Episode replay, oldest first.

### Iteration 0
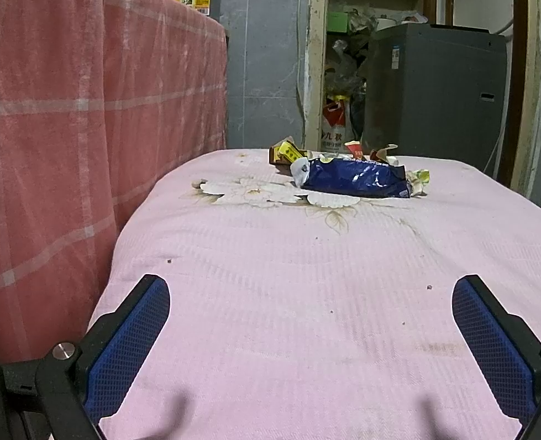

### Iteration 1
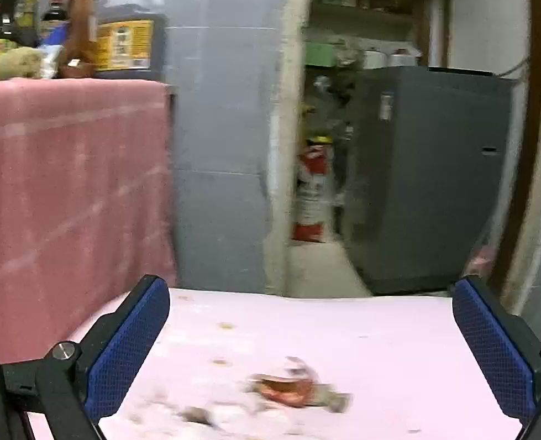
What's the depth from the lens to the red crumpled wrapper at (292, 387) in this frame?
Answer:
approx. 25.7 centimetres
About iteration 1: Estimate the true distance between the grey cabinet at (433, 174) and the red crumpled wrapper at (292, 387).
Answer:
approx. 99.6 centimetres
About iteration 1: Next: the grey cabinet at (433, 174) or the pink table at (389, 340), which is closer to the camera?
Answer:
the pink table
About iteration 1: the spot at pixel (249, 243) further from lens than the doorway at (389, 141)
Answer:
no
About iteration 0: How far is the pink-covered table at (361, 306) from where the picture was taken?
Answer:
approx. 19.2 centimetres
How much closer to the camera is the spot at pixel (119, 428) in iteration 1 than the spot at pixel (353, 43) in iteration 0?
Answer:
136.9 centimetres
